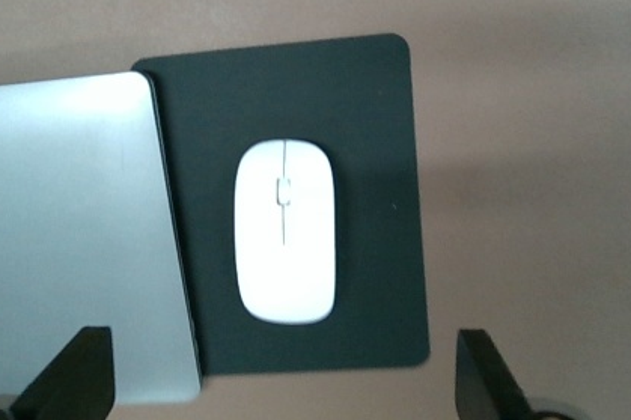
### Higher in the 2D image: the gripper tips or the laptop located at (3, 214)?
the laptop located at (3, 214)

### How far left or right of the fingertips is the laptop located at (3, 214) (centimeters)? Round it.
18 cm to the left

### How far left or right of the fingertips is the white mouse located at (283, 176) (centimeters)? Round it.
1 cm to the left

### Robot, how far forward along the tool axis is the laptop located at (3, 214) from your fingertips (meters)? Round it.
about 0.19 m

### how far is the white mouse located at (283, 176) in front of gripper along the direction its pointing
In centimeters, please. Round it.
about 17 cm

